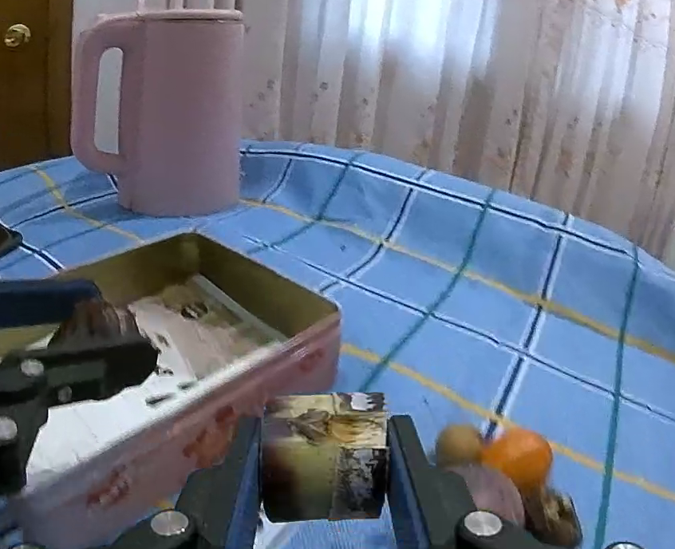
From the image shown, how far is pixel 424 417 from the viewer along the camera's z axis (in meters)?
0.264

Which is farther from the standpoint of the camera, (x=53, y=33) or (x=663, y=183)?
(x=663, y=183)

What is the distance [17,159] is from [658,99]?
227.1cm

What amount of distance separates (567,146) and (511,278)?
144.8 cm

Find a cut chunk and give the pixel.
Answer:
(325,454)

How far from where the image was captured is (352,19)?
110.1cm

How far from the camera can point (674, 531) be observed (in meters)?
0.192

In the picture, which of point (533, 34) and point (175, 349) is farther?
point (533, 34)

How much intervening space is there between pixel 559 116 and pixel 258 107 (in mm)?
1042

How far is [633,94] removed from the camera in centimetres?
166.4

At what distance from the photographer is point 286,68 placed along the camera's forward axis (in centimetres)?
108.7

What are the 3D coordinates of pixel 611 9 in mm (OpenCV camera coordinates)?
(1006, -981, 1400)

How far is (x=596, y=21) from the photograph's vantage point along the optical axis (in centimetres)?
138.9

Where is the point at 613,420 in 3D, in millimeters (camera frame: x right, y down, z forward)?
(182, 93, 276)

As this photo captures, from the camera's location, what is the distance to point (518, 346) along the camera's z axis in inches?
13.41

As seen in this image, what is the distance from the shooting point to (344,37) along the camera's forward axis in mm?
1086

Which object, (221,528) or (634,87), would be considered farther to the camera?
(634,87)

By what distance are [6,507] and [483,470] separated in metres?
0.214
